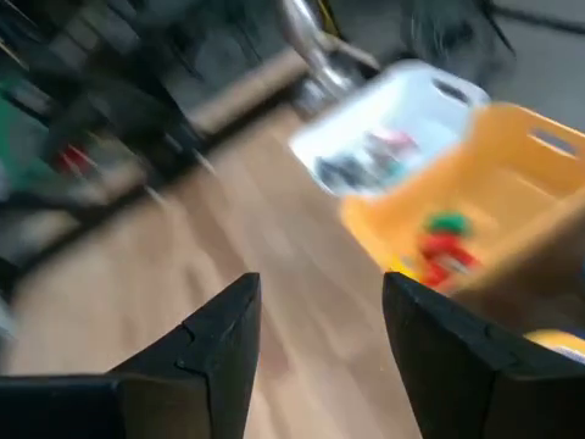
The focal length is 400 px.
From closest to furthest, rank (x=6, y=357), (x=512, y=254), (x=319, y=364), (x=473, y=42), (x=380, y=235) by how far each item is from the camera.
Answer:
(x=512, y=254) < (x=319, y=364) < (x=380, y=235) < (x=6, y=357) < (x=473, y=42)

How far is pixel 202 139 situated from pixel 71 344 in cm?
40.1

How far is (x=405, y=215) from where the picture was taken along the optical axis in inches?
17.11

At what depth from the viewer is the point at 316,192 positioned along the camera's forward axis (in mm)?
540

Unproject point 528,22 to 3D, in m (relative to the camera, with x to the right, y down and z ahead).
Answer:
(1.220, -1.018, 2.024)

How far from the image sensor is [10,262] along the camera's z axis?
0.705m

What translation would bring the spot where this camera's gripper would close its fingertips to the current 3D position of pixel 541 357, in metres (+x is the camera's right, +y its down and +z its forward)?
(0.029, 0.004, -0.048)

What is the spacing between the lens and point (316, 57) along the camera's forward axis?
0.617 metres

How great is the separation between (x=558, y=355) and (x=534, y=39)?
2357mm

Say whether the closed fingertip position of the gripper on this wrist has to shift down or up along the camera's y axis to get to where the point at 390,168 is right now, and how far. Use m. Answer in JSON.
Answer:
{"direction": "up", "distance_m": 0.080}

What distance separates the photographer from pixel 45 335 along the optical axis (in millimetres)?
583

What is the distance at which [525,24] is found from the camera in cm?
202.2

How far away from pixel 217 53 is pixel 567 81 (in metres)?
2.474

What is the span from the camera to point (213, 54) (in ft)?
10.484

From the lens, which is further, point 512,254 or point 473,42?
point 473,42

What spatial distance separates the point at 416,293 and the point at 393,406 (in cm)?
28.5

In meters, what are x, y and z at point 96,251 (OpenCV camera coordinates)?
(-0.336, 0.055, 0.671)

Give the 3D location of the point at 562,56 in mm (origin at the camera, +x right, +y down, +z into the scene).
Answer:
(1218, -734, 1767)

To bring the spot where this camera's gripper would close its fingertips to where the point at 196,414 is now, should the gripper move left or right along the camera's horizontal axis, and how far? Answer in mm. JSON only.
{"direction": "left", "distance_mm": 23}

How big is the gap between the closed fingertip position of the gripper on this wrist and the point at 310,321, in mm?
319

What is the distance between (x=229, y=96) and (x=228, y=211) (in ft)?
1.129

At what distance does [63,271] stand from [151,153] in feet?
0.836

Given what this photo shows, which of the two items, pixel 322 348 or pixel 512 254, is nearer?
pixel 512 254

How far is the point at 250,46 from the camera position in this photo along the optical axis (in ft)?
10.056

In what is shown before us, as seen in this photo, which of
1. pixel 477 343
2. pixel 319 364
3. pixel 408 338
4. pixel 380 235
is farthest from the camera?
pixel 380 235

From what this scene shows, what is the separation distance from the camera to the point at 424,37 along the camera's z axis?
1.547m

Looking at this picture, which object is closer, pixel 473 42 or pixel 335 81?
pixel 335 81
